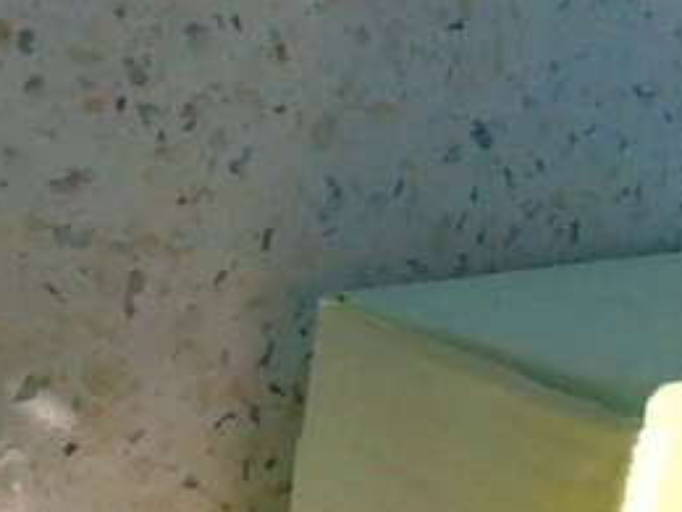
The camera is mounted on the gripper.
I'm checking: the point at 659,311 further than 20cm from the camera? No
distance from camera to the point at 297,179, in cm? It's roughly 12.1cm from the lens.
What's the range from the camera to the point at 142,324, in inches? The point at 142,324 sits about 4.4in away.
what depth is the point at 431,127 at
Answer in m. It's about 0.133m away.
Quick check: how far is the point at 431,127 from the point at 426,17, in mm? Somewhere around 14mm.
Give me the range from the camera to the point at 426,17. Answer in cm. I'd estimate 12.8cm.
